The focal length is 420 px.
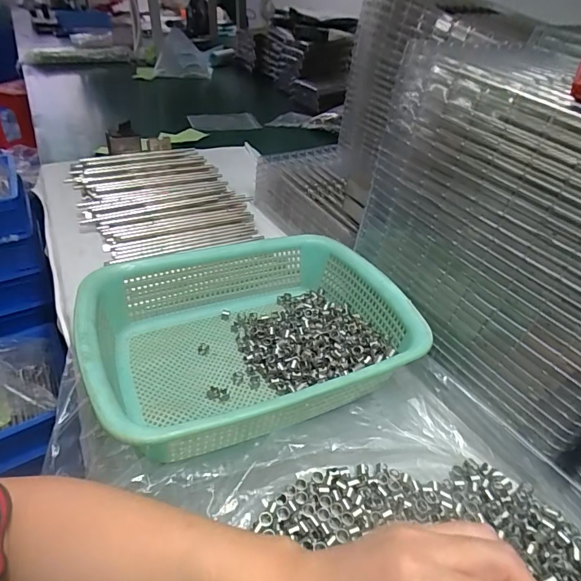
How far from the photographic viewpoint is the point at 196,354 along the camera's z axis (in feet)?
1.43

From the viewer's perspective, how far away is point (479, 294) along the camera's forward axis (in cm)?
35.7

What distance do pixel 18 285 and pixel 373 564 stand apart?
1147 mm

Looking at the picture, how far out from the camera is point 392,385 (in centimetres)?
41.8

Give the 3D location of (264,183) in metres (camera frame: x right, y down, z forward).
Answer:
(-0.045, -0.186, 0.719)

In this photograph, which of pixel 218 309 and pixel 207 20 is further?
pixel 207 20

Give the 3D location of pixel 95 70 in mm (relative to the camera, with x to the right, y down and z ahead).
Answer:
(-715, -807, 1502)

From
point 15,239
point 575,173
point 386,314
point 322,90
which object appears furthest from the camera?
point 322,90

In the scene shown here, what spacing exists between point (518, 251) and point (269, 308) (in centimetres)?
27.3

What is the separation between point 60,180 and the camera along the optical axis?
0.75m

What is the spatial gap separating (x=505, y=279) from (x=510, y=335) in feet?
0.15

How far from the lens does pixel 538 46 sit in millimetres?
427

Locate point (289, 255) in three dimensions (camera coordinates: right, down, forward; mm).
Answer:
(-1, -43, 507)

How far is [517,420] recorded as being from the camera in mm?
357

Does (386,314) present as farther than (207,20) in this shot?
No

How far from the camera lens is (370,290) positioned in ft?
1.51

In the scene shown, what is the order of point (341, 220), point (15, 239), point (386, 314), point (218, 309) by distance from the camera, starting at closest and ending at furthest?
point (386, 314) → point (218, 309) → point (341, 220) → point (15, 239)

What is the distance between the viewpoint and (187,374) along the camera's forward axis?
41.6 cm

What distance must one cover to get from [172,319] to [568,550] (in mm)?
400

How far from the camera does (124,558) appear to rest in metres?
0.24

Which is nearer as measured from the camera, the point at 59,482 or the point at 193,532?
the point at 193,532

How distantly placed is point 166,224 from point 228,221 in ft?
0.32

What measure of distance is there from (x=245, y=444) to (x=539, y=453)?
0.24 meters
